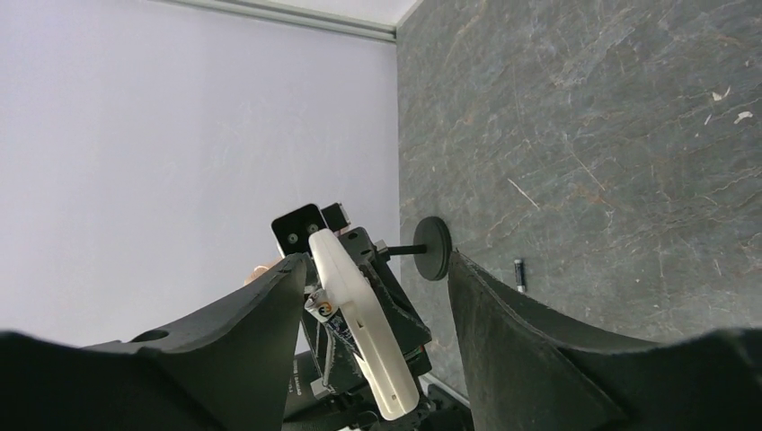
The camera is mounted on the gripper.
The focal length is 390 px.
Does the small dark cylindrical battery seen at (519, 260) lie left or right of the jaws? Right!
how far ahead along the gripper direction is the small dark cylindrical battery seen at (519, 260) About 19 centimeters, forward only.
